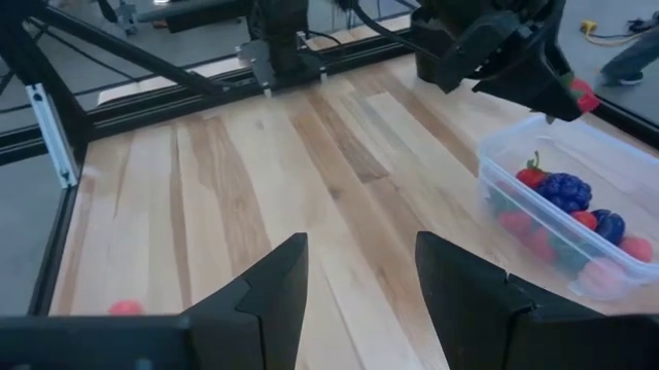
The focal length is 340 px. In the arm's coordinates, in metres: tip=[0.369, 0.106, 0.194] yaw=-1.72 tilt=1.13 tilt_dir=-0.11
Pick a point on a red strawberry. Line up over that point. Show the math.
Red strawberry: pixel (634, 245)
Where the gripper would land: below the image
Error right in the image ≈ 0.256 m
Error up in the image ≈ 0.112 m
Image right, in the arm's axes = (cos(yaw), sin(yaw)) = (cos(-1.72), sin(-1.72)) = (-0.149, -0.989)
Image up, in the arm's axes = (-sin(yaw), cos(yaw)) = (0.989, -0.149)
Move = error right * image right + error up * image up = 0.256 * (-0.149, -0.989) + 0.112 * (0.989, -0.149) = (0.073, -0.270) m
Goal = tip + move = (0.369, 0.106) + (0.073, -0.270) = (0.442, -0.164) m
Length of the move = sqrt(0.073^2 + (-0.270)^2) = 0.280 m
Lined up to begin with (within 0.02 m)? 0.280 >= 0.02, so no
